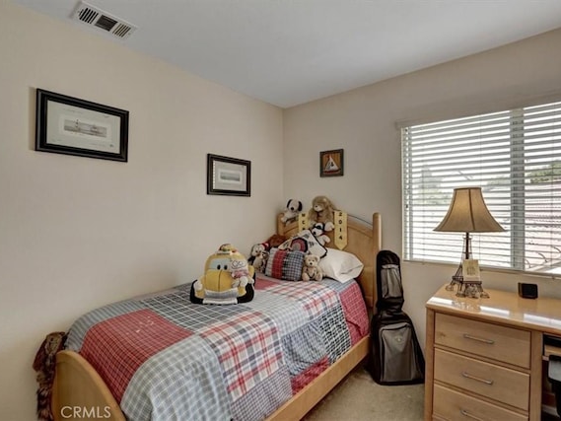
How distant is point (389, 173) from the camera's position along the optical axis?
2.49 meters

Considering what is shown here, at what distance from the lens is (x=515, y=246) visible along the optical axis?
78.1 inches

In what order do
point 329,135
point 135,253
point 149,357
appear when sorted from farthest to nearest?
1. point 329,135
2. point 135,253
3. point 149,357

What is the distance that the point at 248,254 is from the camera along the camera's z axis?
2.83m

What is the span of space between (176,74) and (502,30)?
2193 mm

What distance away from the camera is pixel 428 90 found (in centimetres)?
231

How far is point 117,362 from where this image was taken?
1198 mm

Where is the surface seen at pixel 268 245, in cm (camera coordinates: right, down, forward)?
(-12, 35, 287)

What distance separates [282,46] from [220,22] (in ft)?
1.50

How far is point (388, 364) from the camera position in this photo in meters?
2.19

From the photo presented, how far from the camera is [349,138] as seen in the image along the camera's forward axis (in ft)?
8.93

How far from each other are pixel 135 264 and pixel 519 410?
7.61 feet

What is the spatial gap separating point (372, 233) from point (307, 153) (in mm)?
1064

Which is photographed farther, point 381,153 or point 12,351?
point 381,153

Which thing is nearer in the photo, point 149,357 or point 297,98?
point 149,357

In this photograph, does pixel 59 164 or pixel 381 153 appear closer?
pixel 59 164

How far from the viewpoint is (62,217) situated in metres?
1.64

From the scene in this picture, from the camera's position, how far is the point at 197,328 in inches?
55.1

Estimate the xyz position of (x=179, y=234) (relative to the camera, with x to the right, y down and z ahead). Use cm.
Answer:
(-79, 18, 224)

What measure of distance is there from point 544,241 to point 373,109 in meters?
1.53

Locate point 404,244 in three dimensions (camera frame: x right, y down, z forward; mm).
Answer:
(1010, 273, 2414)

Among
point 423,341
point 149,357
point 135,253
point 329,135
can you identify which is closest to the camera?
point 149,357

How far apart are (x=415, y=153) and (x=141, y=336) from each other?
2.27m
